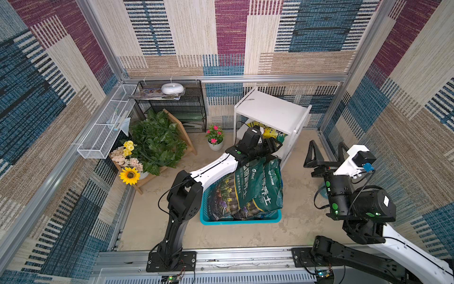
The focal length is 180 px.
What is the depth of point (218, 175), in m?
0.588
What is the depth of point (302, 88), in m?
1.035
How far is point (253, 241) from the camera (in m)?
0.801
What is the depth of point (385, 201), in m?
0.381
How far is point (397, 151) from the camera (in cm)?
70.5
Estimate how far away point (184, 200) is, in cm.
53.2
